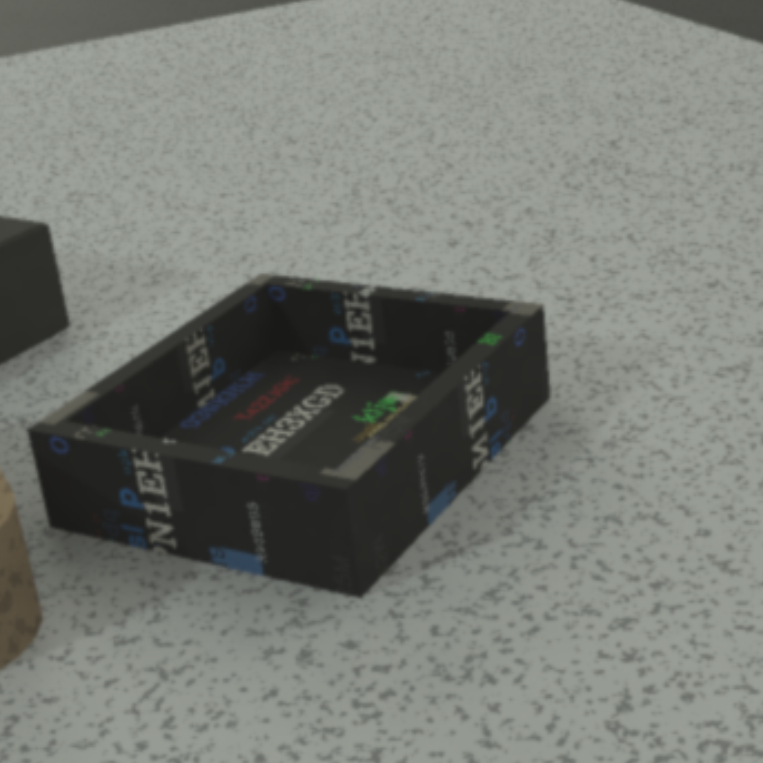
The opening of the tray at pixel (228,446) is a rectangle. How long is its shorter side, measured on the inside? 5.3 centimeters
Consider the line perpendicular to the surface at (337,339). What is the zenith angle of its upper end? 90°
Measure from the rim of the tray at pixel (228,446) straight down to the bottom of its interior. 1.5 centimeters
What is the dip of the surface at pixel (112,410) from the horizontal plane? 90°
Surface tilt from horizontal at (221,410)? 1°
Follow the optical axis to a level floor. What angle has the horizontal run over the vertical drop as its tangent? 65°
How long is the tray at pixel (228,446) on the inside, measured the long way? 6.2 centimeters
